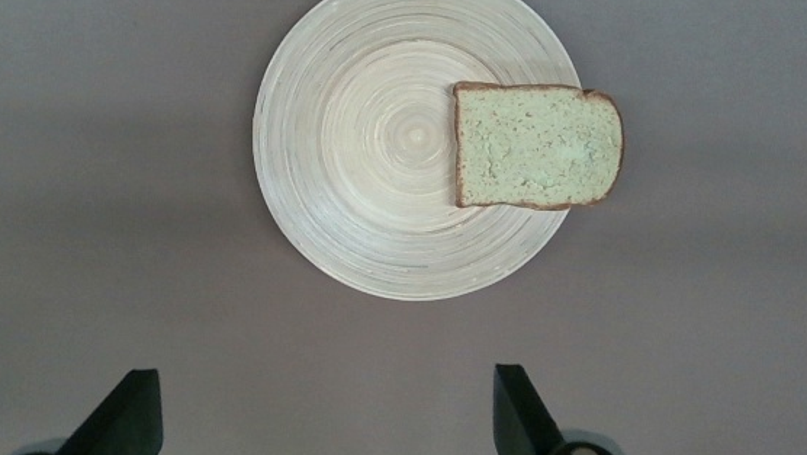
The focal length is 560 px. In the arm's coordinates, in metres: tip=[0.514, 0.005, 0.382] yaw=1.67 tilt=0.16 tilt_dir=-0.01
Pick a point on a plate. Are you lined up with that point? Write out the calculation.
Plate: at (353, 140)
Spot straight below the gripper: (361, 130)
Gap right in the image ~ -0.008 m
Gap up in the image ~ -0.008 m
Image right, in the arm's axes = (cos(yaw), sin(yaw)) = (cos(1.67), sin(1.67)) = (-0.099, 0.995)
Image up, in the arm's axes = (-sin(yaw), cos(yaw)) = (-0.995, -0.099)
Move = gap right * image right + gap up * image up = -0.008 * (-0.099, 0.995) + (-0.008) * (-0.995, -0.099) = (0.009, -0.007) m
Target = tip + move = (0.514, 0.005) + (0.009, -0.007) = (0.523, -0.002) m
Length of the move = sqrt(0.009**2 + (-0.007)**2) = 0.011 m
Lined up (within 0.02 m)? 0.011 < 0.02, so yes
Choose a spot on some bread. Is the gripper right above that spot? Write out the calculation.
Bread: at (540, 147)
Spot straight below the gripper: (361, 130)
Gap right in the image ~ 0.157 m
Gap up in the image ~ -0.009 m
Image right, in the arm's axes = (cos(yaw), sin(yaw)) = (cos(1.67), sin(1.67)) = (-0.099, 0.995)
Image up, in the arm's axes = (-sin(yaw), cos(yaw)) = (-0.995, -0.099)
Move = gap right * image right + gap up * image up = 0.157 * (-0.099, 0.995) + (-0.009) * (-0.995, -0.099) = (-0.007, 0.157) m
Target = tip + move = (0.514, 0.005) + (-0.007, 0.157) = (0.507, 0.162) m
Length of the move = sqrt((-0.007)**2 + 0.157**2) = 0.157 m
Lined up (within 0.02 m)? 0.157 >= 0.02, so no
